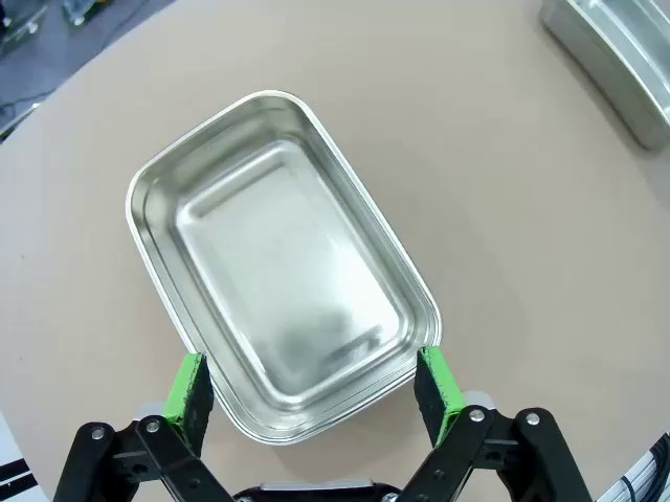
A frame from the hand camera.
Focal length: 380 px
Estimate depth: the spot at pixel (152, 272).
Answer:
19.7 cm
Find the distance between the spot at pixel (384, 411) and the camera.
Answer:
23.8 cm
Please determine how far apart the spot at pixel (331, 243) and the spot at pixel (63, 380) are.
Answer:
25.5 cm
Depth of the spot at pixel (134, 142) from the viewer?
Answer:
26.9 cm
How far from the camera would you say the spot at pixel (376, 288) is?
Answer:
24.7 cm
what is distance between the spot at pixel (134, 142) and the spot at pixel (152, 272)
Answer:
13.8 cm
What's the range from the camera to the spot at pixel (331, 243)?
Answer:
25.2 cm
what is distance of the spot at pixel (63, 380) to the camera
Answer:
25.2 cm
